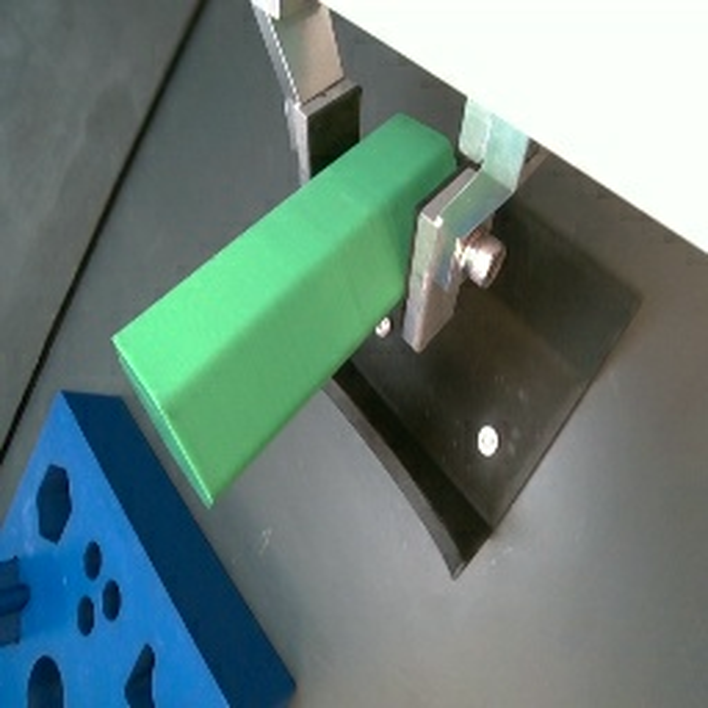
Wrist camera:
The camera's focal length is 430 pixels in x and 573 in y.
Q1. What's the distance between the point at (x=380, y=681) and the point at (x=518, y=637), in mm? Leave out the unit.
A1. 78

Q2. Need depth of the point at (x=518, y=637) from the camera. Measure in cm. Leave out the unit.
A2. 21.0

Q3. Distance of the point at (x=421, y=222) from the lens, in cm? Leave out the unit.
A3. 11.8

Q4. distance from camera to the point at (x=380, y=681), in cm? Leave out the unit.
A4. 23.9

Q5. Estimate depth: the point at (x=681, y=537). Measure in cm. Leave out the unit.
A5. 18.6

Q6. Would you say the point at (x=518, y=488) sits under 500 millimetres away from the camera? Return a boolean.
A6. true

